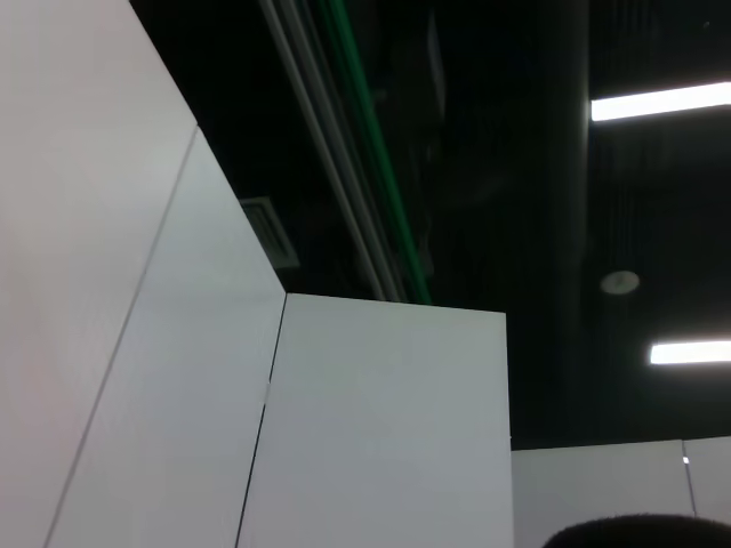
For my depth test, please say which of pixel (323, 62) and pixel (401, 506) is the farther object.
Pixel (323, 62).
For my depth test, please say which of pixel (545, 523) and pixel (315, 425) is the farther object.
Pixel (545, 523).
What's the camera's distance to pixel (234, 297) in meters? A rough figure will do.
1.1m.
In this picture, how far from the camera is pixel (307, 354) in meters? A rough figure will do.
1.2m.
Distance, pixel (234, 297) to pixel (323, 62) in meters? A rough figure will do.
2.3m.
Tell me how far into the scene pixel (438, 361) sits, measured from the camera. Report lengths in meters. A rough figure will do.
1.2m.
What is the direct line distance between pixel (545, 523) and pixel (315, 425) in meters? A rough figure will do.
0.9m.
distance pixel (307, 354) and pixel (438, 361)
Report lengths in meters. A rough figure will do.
0.2m.
